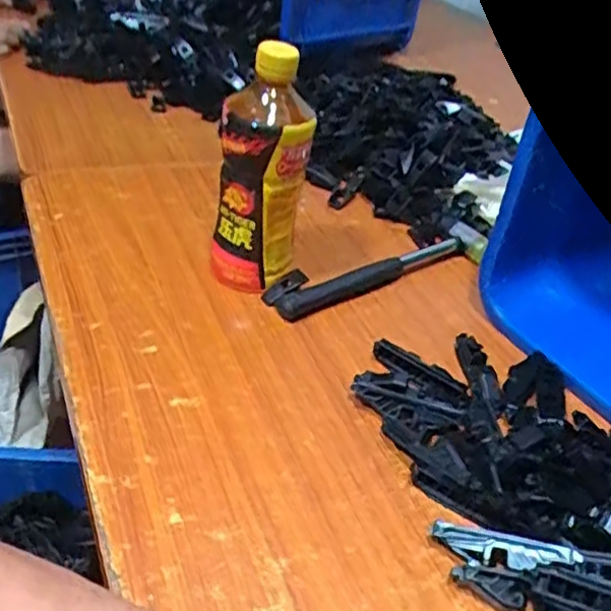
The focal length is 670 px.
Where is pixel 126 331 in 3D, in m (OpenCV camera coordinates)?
(-0.136, 0.020, 0.507)

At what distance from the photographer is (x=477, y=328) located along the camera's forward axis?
590 millimetres

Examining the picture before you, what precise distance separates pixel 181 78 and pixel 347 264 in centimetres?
46.9

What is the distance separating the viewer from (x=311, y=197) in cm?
72.3

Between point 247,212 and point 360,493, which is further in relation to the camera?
point 247,212

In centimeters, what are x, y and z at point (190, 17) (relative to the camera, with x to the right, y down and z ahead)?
(-17.4, -43.5, 101.1)

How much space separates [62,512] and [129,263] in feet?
1.286

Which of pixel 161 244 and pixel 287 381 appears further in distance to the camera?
pixel 161 244

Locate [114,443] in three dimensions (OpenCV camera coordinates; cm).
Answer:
(-12.2, 8.8, 42.7)

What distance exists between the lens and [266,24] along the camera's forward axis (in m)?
1.016

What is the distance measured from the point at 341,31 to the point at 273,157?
2.240ft

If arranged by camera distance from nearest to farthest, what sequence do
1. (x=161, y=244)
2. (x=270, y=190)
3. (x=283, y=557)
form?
(x=283, y=557)
(x=270, y=190)
(x=161, y=244)

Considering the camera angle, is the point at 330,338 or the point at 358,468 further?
the point at 330,338

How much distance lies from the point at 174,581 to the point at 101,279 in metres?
0.277

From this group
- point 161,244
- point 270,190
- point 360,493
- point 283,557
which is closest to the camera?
point 283,557

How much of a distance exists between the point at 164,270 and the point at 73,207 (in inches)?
4.94

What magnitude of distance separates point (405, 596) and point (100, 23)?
908 millimetres

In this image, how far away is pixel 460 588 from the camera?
14.92 inches

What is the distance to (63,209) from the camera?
0.639 meters

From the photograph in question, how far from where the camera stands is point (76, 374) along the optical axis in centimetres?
46.7

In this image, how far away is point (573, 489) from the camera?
40.3cm

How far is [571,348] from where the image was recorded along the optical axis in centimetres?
58.4

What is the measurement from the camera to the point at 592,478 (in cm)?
41.1
